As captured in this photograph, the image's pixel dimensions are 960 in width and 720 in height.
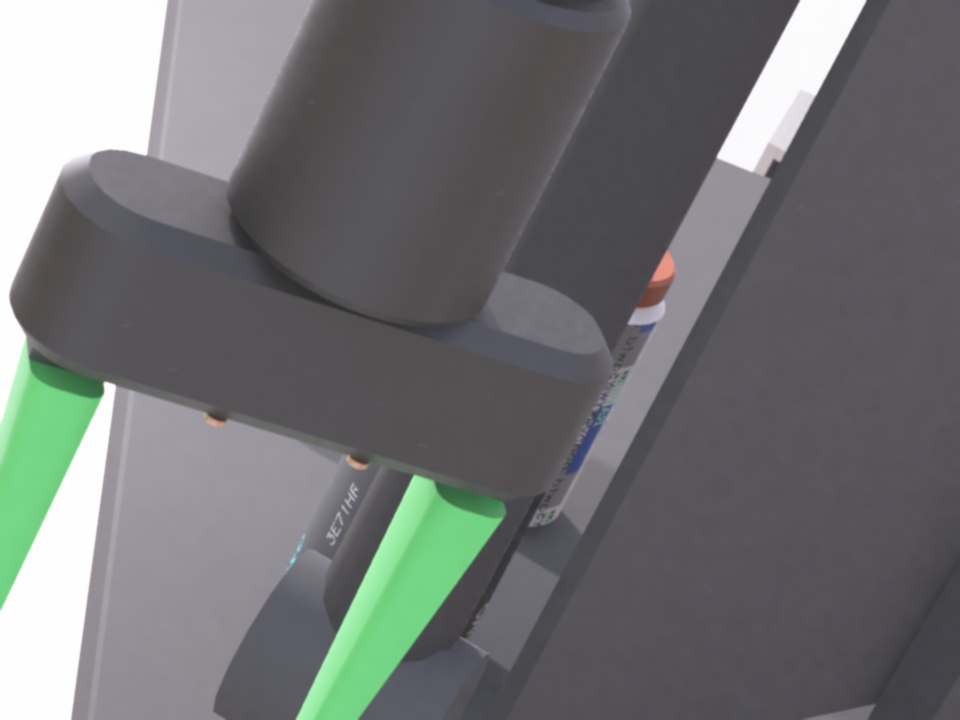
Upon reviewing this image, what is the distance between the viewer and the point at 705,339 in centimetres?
115.2

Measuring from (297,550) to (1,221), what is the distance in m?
2.230

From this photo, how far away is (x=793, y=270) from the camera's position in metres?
1.159

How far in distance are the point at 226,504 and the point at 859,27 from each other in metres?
0.491

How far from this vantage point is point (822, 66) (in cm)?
440.3

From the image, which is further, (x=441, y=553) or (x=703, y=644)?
(x=703, y=644)

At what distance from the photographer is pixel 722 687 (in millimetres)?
1316

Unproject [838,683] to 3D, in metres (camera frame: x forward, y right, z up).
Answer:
(1.381, 0.142, -0.128)

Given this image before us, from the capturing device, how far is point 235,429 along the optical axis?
5.132ft

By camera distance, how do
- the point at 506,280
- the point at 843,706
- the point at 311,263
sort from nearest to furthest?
the point at 311,263 < the point at 506,280 < the point at 843,706

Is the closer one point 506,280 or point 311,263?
point 311,263

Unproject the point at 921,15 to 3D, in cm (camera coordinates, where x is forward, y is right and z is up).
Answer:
(111.3, 14.1, 11.0)

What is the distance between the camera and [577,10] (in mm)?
710

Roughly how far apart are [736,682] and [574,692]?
0.334 feet

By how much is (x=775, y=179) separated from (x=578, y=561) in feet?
0.510

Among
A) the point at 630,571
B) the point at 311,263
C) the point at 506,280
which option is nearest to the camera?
the point at 311,263

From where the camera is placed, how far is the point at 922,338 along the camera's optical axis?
1.248 m

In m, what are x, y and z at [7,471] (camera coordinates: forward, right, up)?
(0.762, -0.103, -0.024)

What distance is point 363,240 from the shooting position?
2.376ft

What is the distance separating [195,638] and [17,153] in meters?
2.428

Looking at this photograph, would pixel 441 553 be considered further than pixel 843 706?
No

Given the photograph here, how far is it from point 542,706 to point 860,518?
15.4 centimetres

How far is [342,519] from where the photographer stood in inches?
55.73
